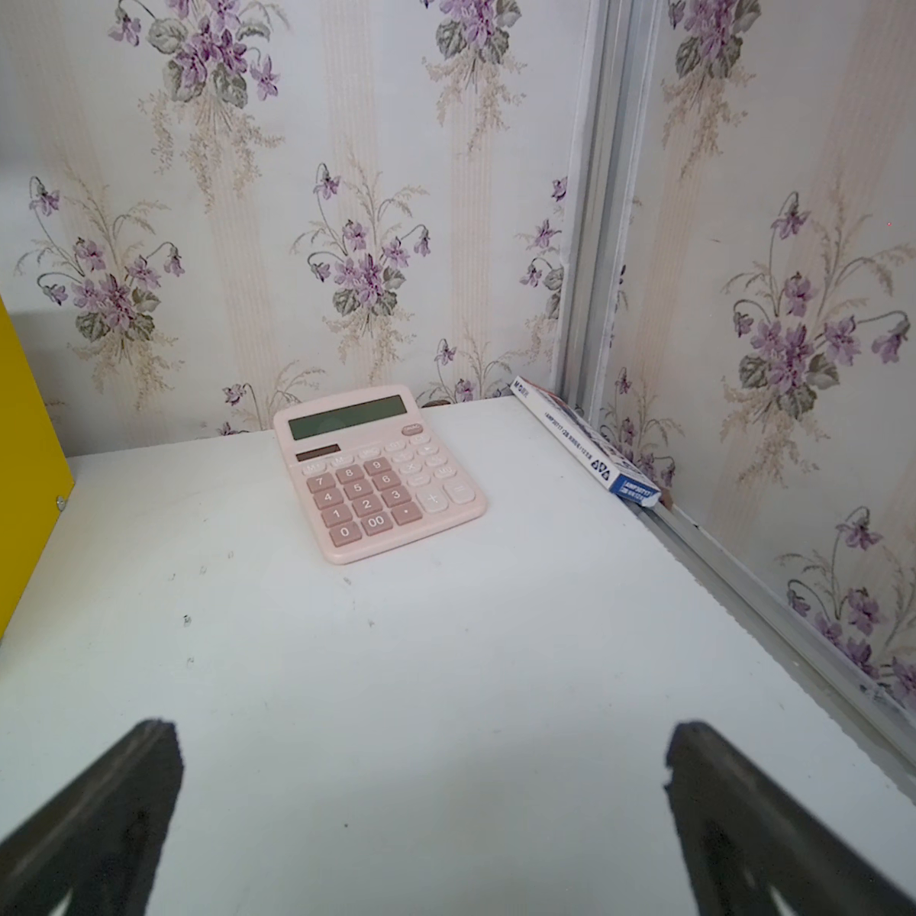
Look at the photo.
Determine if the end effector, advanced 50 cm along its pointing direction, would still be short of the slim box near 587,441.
No
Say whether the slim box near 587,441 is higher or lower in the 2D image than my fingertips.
The slim box near 587,441 is higher in the 2D image.
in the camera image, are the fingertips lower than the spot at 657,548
Yes.
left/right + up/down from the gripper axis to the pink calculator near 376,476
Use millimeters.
Move the gripper 28 mm left and 90 mm down.
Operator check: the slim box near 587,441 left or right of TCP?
Right, that's it.
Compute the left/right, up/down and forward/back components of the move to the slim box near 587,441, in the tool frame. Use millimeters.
The hand-frame displacement from the fingertips to the slim box near 587,441 is 140 mm right, 90 mm down and 317 mm forward.
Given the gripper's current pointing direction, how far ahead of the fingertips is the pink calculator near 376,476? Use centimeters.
That'd be 26.1 cm.
